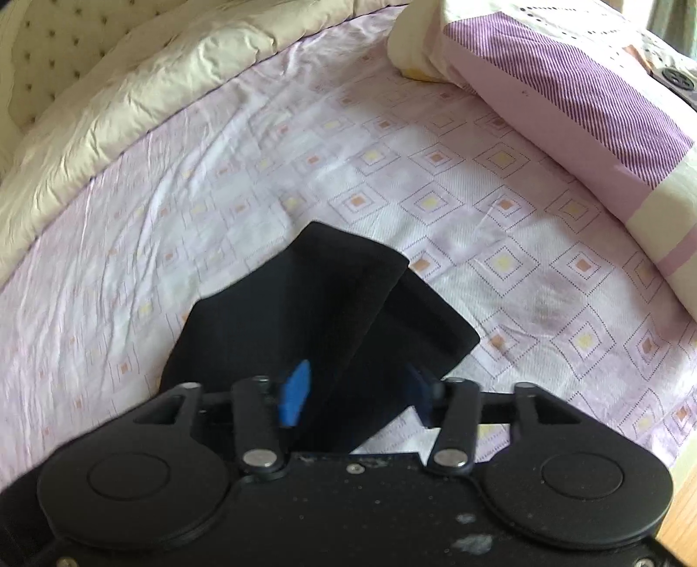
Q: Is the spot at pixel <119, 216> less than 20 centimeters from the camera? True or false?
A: False.
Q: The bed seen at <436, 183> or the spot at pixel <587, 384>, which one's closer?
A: spot at pixel <587, 384>
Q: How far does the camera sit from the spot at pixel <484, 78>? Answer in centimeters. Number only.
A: 26.0
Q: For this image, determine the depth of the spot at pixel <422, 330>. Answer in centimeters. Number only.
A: 20.0
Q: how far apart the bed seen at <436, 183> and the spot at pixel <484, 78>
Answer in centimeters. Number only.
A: 13.4
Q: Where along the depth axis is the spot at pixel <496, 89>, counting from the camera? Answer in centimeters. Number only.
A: 25.7
